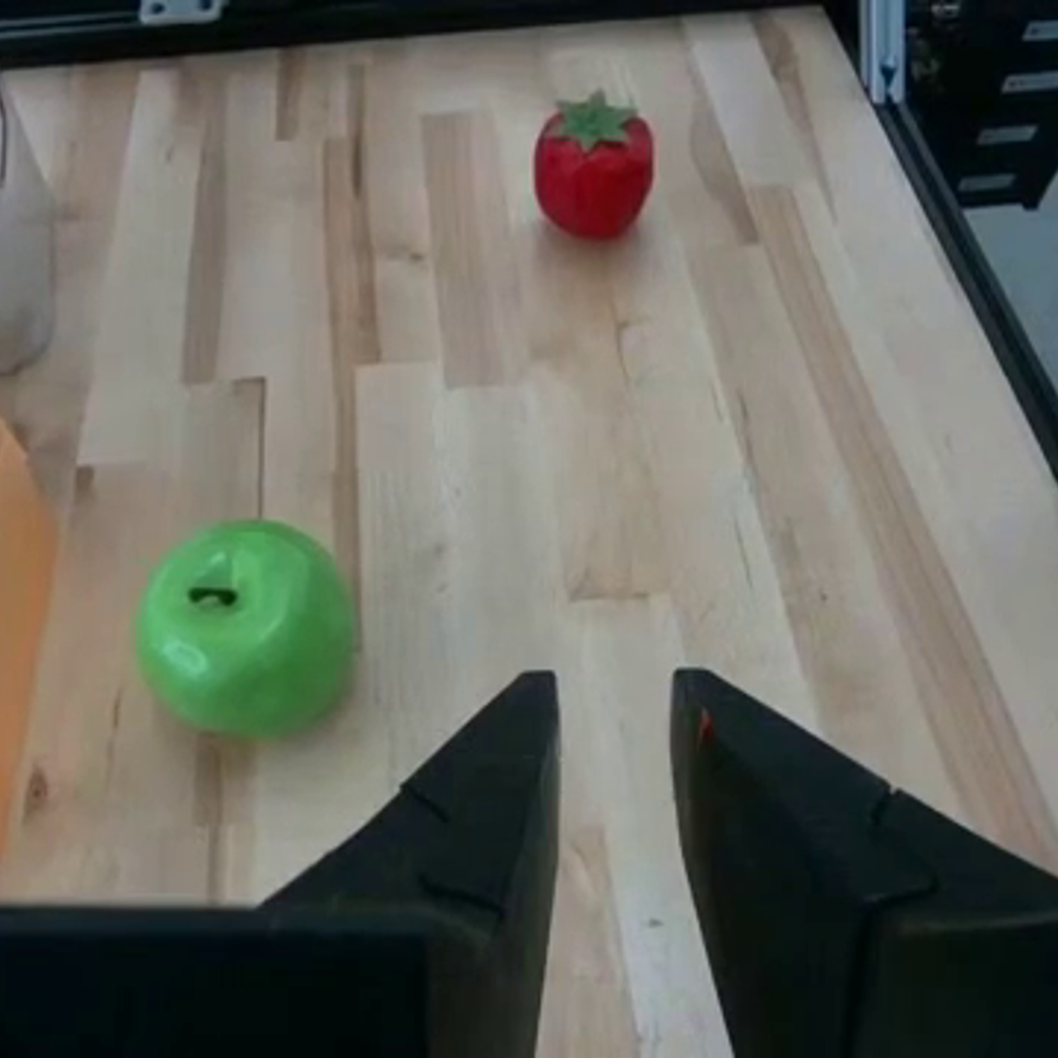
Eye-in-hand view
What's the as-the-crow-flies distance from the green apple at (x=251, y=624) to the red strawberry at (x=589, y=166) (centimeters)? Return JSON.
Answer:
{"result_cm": 28.9}
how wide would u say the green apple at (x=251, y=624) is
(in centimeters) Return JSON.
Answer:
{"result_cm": 7.5}
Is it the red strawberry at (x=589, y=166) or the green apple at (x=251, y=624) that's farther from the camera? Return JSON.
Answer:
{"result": "red strawberry"}
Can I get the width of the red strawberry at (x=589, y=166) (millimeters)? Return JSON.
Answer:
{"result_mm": 61}
